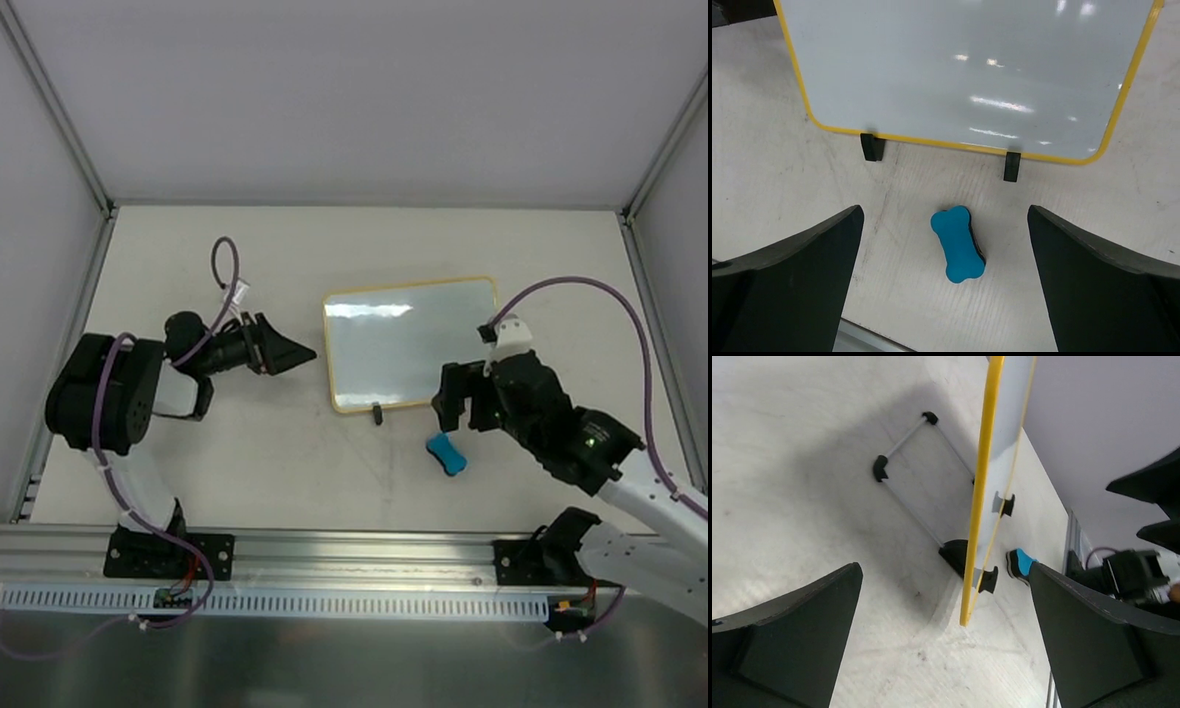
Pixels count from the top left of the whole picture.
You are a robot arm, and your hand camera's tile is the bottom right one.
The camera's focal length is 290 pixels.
Q: Align with the thin grey rod stand @ (880, 468): left or right? Answer in a sentence.
A: That's left.
Q: After going 20 cm forward, am I still short of the thin grey rod stand @ (880, 468)?
A: nope
